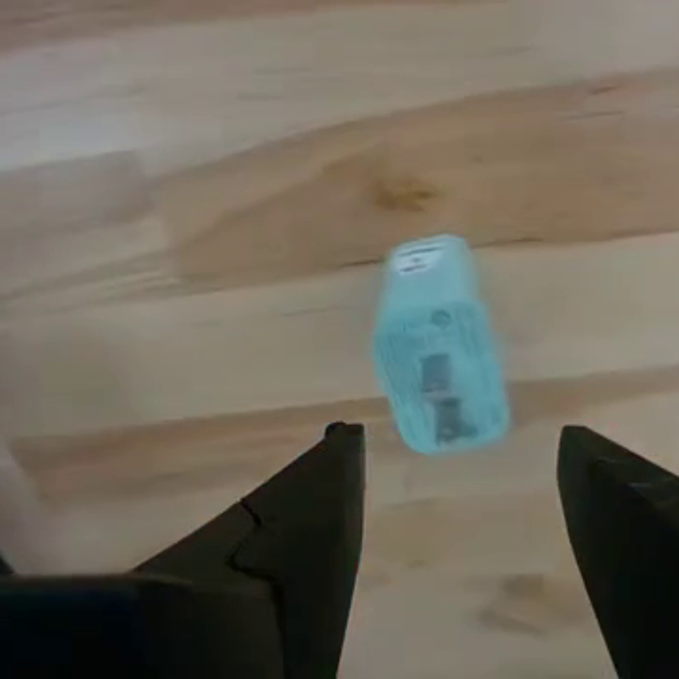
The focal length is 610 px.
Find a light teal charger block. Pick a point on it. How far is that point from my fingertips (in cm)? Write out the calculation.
Where the fingertips would meet: at (465, 451), depth ≈ 11.0 cm
Light teal charger block: at (434, 342), depth ≈ 14.7 cm
Forward = object depth - fingertip depth = 14.7 - 11.0 = 3.7 cm
Right of the fingertips ≈ -0.4 cm
Down from the fingertips ≈ -2.0 cm
Straight-line distance = √(forward² + right² + down²) = √(3.7² + (-0.4)² + (-2.0)²) = 4.2 cm
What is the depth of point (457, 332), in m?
0.14
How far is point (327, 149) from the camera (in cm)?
16.7
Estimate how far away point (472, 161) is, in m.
0.17
